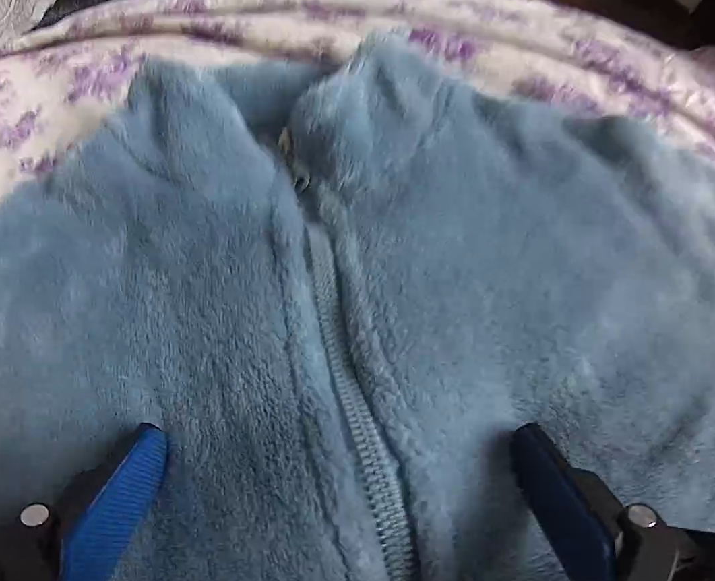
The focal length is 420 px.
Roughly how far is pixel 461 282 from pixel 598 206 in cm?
8.3

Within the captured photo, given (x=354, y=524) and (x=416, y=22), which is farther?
(x=416, y=22)

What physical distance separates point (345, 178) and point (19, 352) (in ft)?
0.44

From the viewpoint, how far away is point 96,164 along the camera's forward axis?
0.462 ft

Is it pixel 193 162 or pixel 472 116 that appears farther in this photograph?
pixel 472 116

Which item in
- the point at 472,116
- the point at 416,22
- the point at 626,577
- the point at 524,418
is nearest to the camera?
the point at 626,577

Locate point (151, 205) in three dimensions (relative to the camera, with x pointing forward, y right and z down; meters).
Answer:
(0.142, -0.078, -0.033)

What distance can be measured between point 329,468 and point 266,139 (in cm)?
13.5

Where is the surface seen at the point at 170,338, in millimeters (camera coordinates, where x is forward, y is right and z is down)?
(112, -55, 14)

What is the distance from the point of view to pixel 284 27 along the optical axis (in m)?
0.23

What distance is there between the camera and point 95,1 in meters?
0.35

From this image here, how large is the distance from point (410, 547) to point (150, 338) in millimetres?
91

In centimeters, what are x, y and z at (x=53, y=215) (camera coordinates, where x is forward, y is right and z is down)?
(13.6, -12.5, -3.3)

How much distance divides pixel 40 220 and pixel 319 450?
14.7 centimetres

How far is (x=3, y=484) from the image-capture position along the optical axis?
0.255 ft

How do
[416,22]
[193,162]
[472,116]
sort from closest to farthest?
[193,162] < [472,116] < [416,22]

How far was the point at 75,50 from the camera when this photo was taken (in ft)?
0.82

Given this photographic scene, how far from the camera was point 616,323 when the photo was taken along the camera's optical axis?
4.49 inches

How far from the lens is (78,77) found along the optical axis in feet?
0.75

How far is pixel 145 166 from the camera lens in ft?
0.47

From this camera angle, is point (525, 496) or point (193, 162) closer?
point (525, 496)

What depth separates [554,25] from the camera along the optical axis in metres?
0.24

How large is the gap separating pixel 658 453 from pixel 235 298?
131 mm
